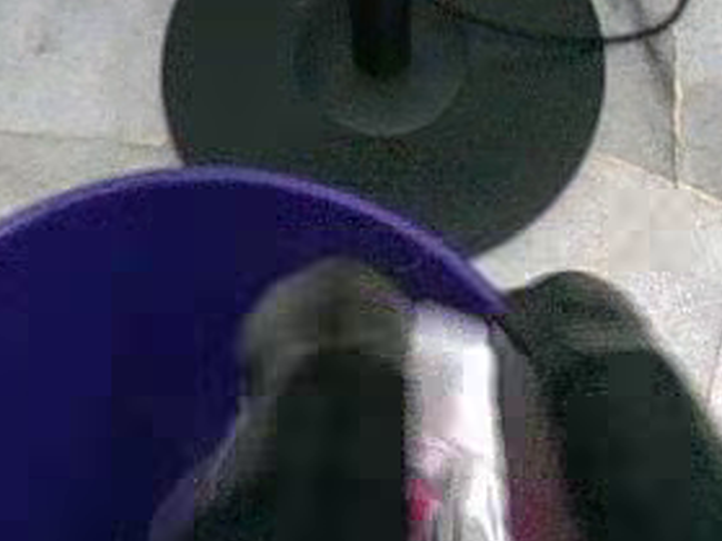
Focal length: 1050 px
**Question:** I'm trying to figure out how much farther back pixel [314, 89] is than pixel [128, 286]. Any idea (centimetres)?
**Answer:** Approximately 26.2 cm.

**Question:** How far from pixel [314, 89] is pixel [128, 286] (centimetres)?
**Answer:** Approximately 29.3 cm.

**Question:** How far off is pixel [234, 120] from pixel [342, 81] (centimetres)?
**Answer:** Approximately 7.2 cm.

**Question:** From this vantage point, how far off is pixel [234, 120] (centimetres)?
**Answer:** Approximately 65.6 cm.

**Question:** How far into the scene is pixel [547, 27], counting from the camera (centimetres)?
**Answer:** Approximately 66.0 cm.

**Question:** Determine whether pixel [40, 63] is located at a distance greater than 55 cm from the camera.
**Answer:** Yes.

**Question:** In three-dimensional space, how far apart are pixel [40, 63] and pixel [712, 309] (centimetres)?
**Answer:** Approximately 45.3 cm.

